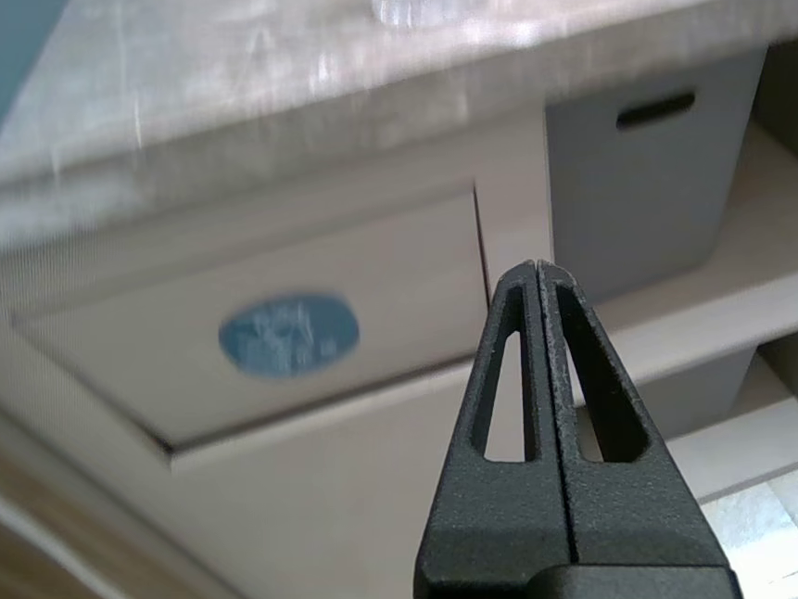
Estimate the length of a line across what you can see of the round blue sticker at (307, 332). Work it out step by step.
Real size ≈ 9.9 cm
Edges: (226, 352), (356, 320)
Size in the image = sqrt((356 - 226)^2 + (352 - 320)^2) = 134 px
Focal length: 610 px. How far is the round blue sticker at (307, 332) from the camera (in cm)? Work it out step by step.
Depth = focal length * real size / size in the image = 610 * 9.9 / 134 = 45.1 cm
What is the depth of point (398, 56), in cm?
30.8
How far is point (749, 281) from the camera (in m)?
0.748
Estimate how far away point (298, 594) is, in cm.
76.8
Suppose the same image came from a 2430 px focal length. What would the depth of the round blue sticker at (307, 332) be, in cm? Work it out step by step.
Depth = focal length * real size / size in the image = 2430 * 9.9 / 134 = 179.5 cm
